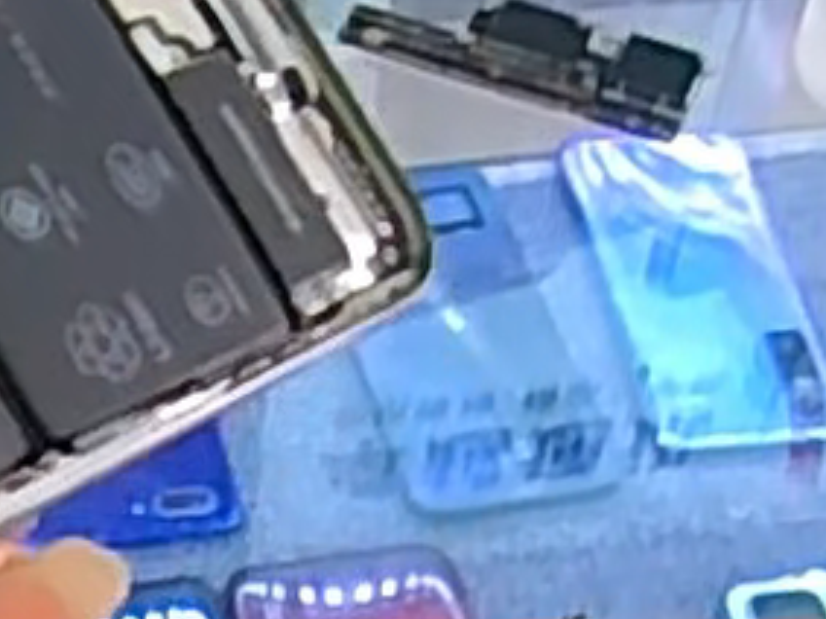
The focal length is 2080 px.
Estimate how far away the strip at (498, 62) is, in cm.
39.9
